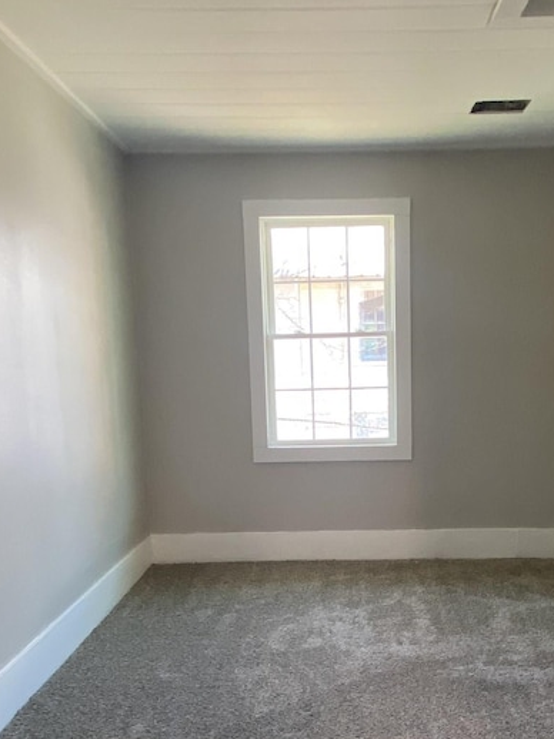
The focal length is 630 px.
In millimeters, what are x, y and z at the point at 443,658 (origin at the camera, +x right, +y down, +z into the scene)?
(672, 1169, 2378)

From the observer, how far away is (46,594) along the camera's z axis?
2505 millimetres

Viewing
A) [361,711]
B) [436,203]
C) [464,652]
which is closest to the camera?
[361,711]

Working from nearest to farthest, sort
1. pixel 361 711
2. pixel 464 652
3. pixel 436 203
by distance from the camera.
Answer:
pixel 361 711 → pixel 464 652 → pixel 436 203

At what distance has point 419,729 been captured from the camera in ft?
6.24

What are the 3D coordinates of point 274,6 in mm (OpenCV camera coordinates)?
(5, -1144, 2185)

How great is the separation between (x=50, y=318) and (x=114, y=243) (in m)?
0.96

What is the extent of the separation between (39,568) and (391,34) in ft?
7.72

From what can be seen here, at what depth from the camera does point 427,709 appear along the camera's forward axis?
202 centimetres

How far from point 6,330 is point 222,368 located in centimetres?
156

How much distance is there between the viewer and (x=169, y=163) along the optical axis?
378 cm

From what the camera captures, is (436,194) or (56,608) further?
(436,194)

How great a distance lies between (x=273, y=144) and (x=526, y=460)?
2280 millimetres

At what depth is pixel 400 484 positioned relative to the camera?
3.66 m

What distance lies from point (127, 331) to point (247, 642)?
1840 millimetres

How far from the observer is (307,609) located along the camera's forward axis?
2.96 m

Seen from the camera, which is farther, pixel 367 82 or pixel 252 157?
pixel 252 157

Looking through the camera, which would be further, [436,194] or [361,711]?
[436,194]

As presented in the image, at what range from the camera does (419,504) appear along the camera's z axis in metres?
3.64

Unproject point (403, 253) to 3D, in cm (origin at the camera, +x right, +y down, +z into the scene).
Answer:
(73, -65, 364)

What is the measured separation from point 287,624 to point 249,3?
241 cm

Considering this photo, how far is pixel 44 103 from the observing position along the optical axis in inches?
109

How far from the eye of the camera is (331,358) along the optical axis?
3.81 meters
